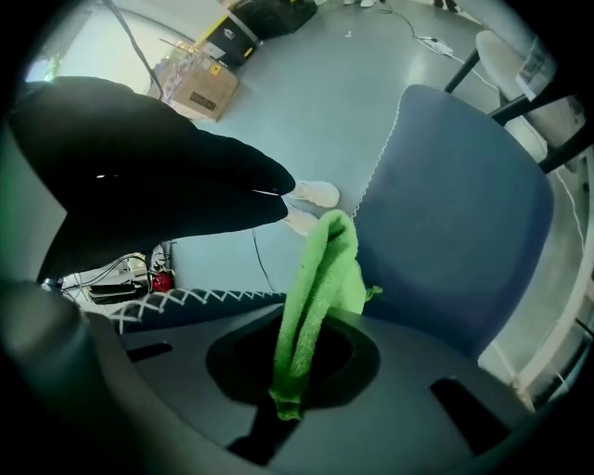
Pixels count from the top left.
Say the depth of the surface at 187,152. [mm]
207mm.
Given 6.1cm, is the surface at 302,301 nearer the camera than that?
No.
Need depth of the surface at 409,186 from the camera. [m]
0.152m.
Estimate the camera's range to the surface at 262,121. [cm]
76.7cm.
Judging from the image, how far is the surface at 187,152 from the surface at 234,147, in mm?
131mm.
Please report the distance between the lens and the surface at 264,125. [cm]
76.5cm.
